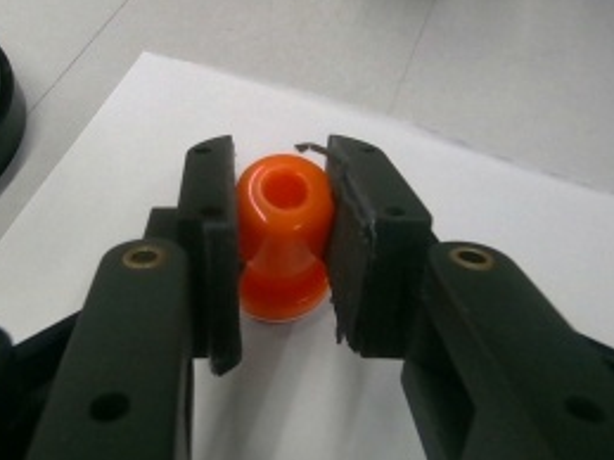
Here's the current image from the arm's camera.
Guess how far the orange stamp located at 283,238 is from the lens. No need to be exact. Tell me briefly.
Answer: The orange stamp located at 283,238 lies at roughly 9cm from the camera.
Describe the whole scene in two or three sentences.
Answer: A dark two-fingered gripper closes around a shiny orange object with a round hollow in its top. The object stands on a white sheet that lies on a pale grey surface with thin seam lines. Part of a dark, rounded object shows at the left edge.
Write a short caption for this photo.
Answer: Robot gripper grasping an orange object
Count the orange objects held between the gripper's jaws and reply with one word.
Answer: One
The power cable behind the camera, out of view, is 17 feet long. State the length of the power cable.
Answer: 17 feet
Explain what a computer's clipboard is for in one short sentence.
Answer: It temporarily holds copied or cut data so it can be pasted elsewhere.
